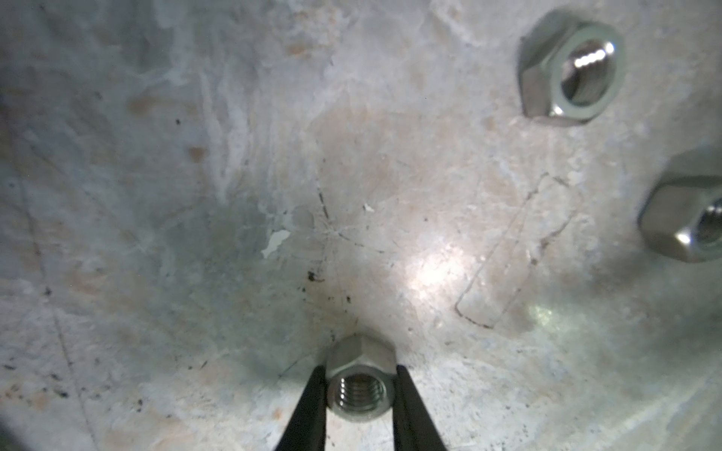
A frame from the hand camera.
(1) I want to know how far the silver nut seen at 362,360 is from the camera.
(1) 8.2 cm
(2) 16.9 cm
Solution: 1
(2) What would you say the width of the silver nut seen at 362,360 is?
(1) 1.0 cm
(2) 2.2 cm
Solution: 2
